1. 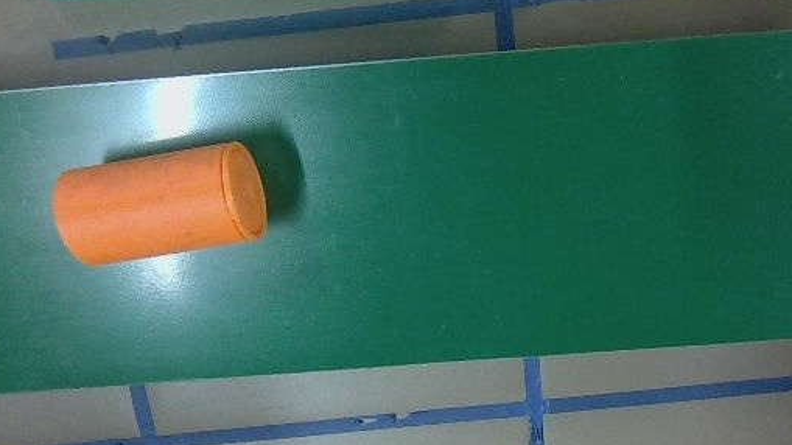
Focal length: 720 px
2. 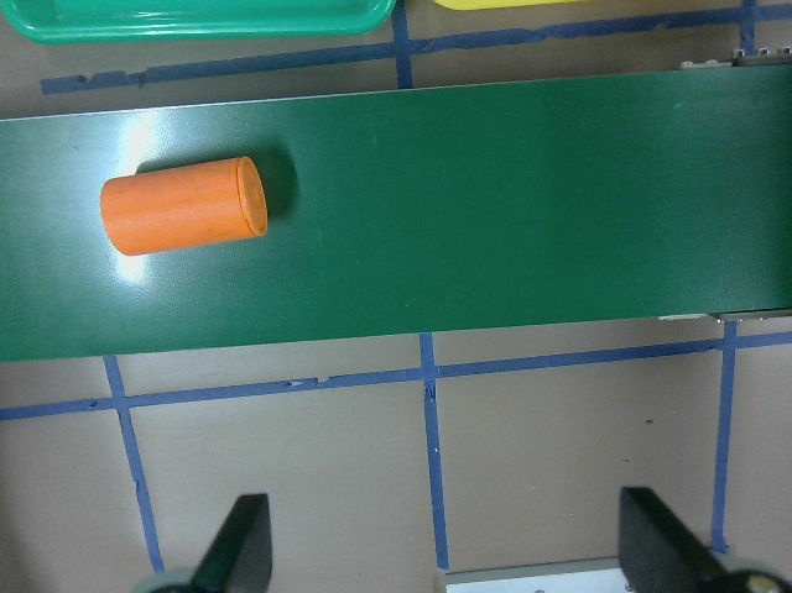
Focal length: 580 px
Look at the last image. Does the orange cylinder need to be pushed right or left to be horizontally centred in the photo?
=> Right.
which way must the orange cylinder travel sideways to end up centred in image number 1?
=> Right.
